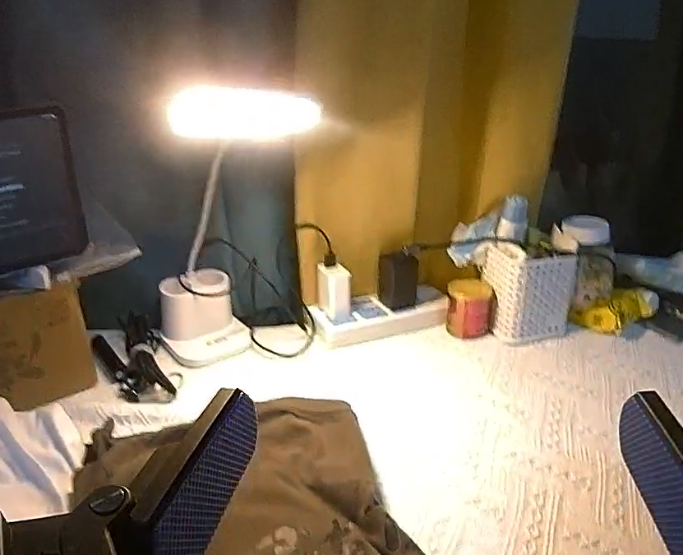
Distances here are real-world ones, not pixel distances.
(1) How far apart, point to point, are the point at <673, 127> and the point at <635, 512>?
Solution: Approximately 81.4 cm
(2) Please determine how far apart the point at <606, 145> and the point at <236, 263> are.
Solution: Approximately 69.2 cm
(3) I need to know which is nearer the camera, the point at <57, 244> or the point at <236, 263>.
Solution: The point at <57, 244>
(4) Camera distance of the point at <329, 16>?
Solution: Approximately 47.6 cm
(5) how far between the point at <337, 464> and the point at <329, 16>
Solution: Approximately 42.9 cm
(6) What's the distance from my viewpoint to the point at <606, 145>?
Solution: Approximately 82.6 cm
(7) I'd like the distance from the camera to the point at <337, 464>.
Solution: Approximately 39.0 cm
